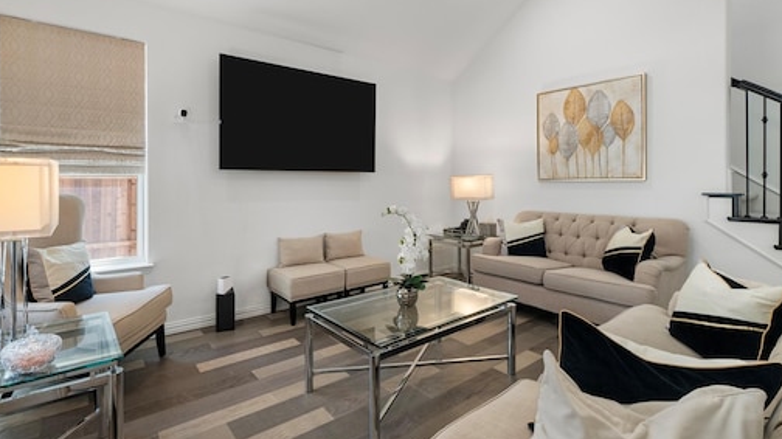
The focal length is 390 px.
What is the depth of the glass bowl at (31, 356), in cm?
142.7
